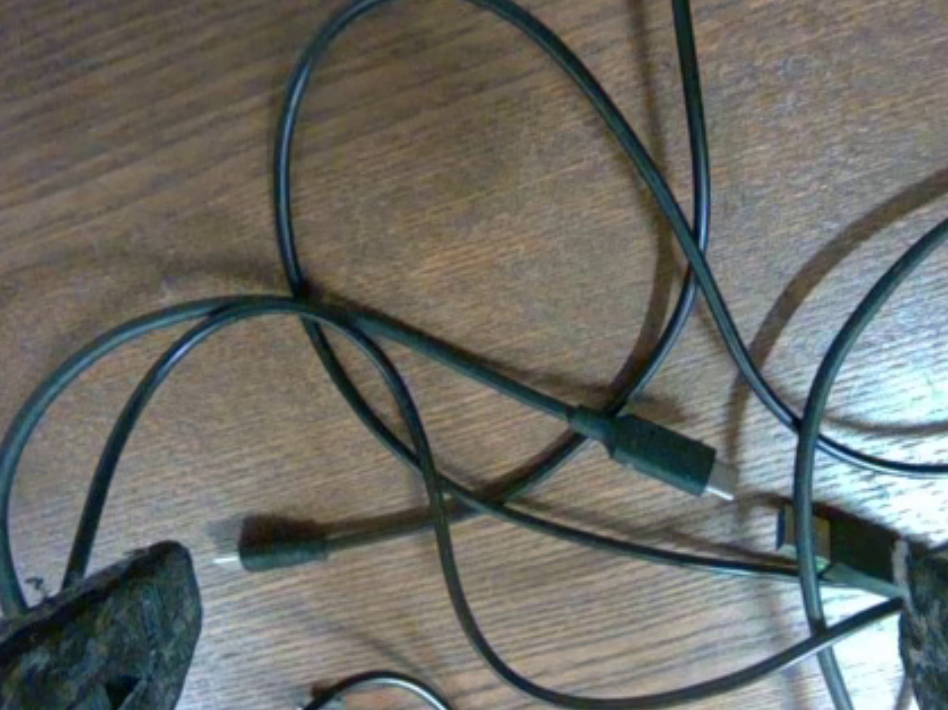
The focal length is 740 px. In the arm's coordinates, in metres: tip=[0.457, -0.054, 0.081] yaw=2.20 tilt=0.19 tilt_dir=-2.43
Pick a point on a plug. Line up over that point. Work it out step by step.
Plug: pixel (666, 455)
Going straight down, the gripper lands at: (564, 374)
Error right in the picture: about 0.025 m
Error up in the picture: about -0.015 m
Picture right, in the arm's axes = (cos(yaw), sin(yaw)) = (cos(2.20), sin(2.20)) = (-0.589, 0.808)
Picture up, in the arm's axes = (-sin(yaw), cos(yaw)) = (-0.808, -0.589)
Move = error right * picture right + error up * picture up = 0.025 * (-0.589, 0.808) + (-0.015) * (-0.808, -0.589) = (-0.003, 0.029) m
Goal = tip + move = (0.457, -0.054) + (-0.003, 0.029) = (0.454, -0.025) m
Distance to move = sqrt((-0.003)^2 + 0.029^2) = 0.029 m
Lined up before the move (within 0.02 m)? 0.029 >= 0.02, so no
